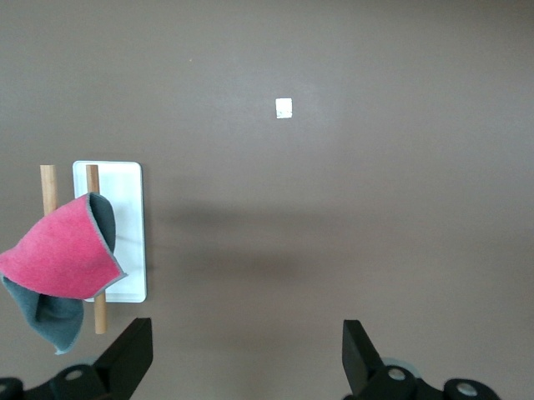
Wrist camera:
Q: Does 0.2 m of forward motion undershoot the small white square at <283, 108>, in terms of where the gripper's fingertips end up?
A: Yes
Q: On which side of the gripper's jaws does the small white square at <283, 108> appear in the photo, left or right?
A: Right
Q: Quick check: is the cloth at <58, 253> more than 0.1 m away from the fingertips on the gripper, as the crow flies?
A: Yes
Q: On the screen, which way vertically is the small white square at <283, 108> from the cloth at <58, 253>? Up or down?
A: Up
